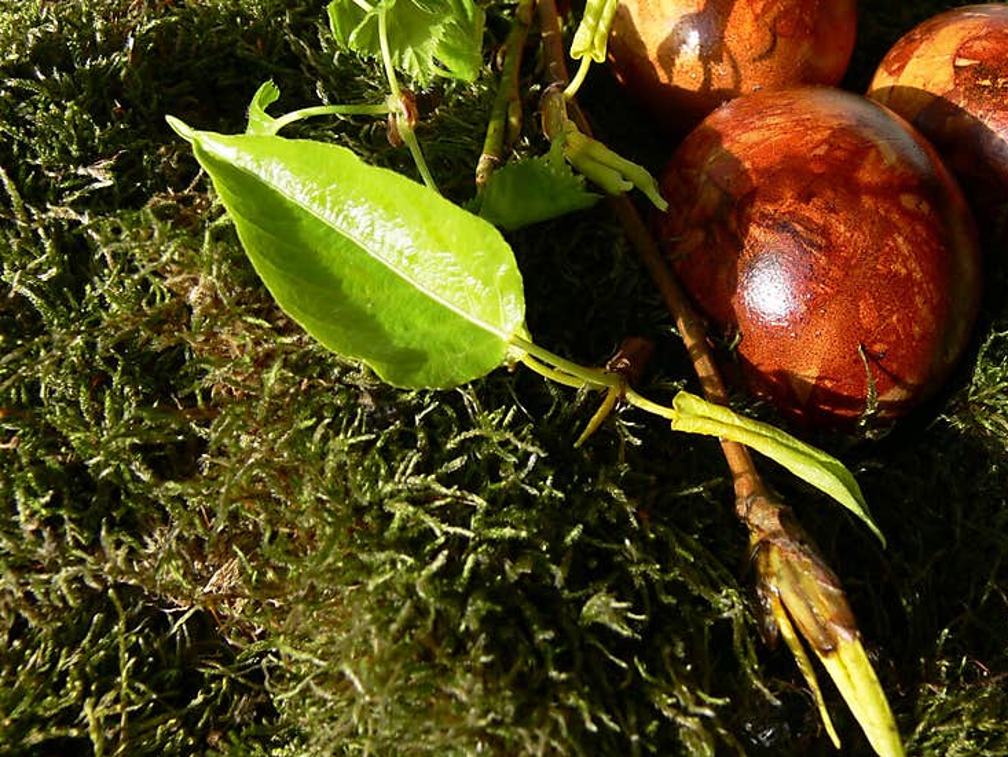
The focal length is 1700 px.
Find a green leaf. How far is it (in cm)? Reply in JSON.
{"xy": [369, 258], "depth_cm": 22.8}
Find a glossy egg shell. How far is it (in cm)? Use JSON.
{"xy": [825, 251], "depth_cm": 25.0}
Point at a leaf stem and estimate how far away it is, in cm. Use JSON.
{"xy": [508, 91], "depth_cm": 27.6}
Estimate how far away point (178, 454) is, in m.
0.252
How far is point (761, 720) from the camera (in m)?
0.241
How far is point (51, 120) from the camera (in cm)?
26.4
